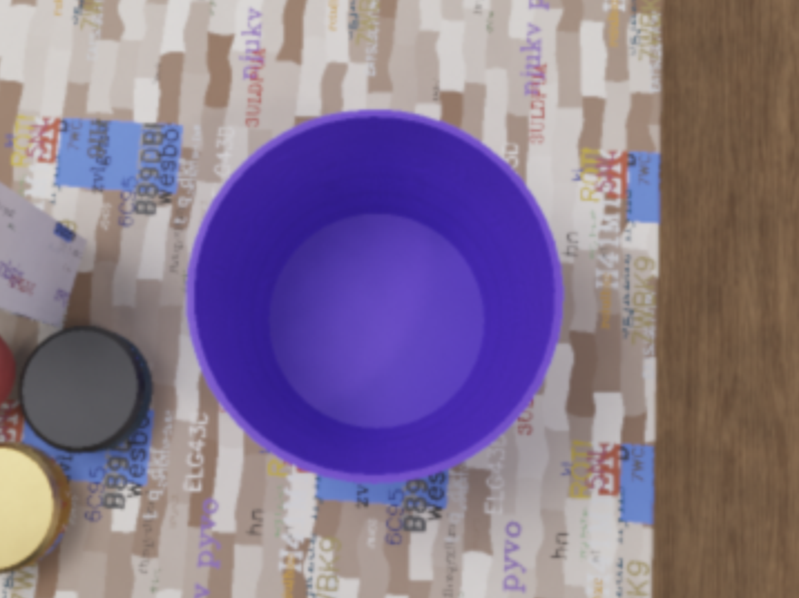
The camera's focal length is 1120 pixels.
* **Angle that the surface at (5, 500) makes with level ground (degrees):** 0
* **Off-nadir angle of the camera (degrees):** 7
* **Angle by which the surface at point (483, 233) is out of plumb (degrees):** 13
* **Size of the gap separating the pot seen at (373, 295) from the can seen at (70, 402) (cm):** 7
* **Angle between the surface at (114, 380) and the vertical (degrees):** 90
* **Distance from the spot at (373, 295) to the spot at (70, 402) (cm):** 22
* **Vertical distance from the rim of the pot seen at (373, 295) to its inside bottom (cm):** 15
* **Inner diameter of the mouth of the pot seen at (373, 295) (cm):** 20
